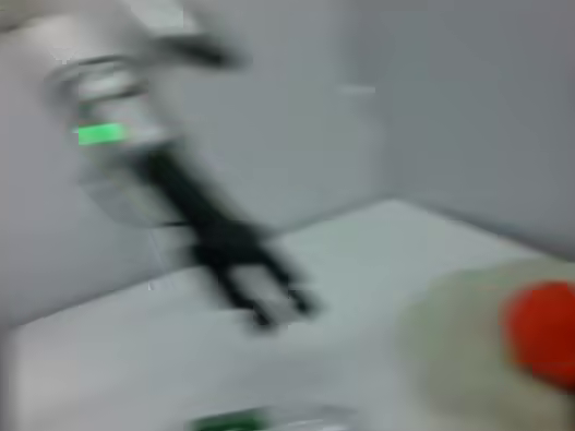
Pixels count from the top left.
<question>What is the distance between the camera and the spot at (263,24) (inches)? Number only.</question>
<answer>36.4</answer>
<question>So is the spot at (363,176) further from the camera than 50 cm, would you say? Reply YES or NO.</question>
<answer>YES</answer>
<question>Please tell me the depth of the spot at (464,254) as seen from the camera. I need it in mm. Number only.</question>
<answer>782</answer>
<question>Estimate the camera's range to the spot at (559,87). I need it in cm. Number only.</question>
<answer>60.8</answer>
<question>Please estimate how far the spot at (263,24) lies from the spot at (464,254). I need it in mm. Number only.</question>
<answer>421</answer>
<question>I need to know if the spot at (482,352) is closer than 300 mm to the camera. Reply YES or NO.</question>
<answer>NO</answer>
